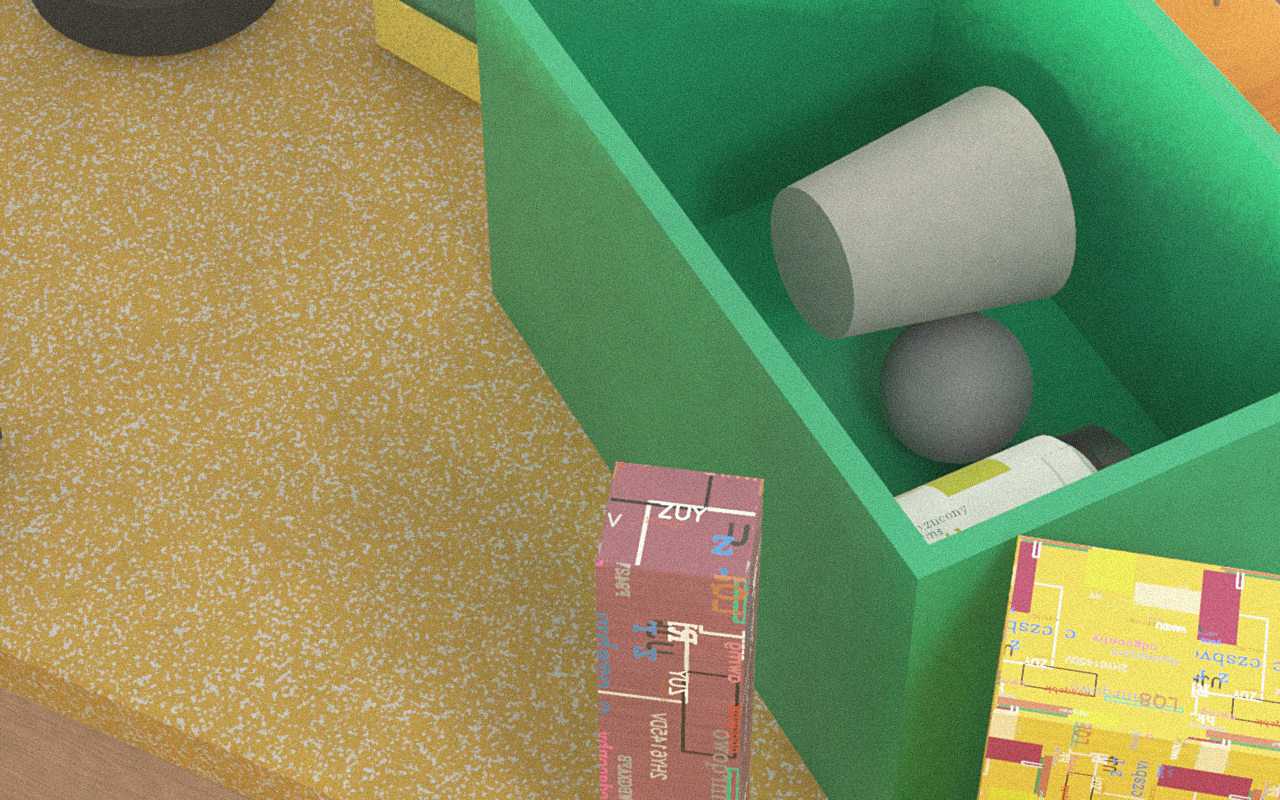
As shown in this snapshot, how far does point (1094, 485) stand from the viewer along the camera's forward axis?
2.922 ft

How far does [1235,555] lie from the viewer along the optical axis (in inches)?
37.60

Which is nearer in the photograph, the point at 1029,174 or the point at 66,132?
the point at 1029,174

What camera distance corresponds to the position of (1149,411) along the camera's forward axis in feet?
3.683

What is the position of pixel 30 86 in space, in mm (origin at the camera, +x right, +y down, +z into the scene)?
(-254, -131, 1245)

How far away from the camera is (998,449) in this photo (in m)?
1.091

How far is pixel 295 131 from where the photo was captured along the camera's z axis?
1227mm

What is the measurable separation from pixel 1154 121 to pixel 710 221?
0.705 feet

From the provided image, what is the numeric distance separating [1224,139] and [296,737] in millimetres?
378

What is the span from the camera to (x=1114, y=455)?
1.033 metres

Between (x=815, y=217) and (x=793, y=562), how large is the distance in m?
0.143

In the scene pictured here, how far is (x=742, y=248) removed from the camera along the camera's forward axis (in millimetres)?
1180

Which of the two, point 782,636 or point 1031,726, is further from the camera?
point 782,636

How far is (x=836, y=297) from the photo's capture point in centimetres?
105.1

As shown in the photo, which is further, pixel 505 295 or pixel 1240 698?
pixel 505 295

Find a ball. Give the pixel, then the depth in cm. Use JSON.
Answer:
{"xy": [955, 387], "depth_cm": 106.9}

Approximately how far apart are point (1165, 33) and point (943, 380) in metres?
0.147

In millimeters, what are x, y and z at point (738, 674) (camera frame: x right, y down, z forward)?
(29, 82, 892)
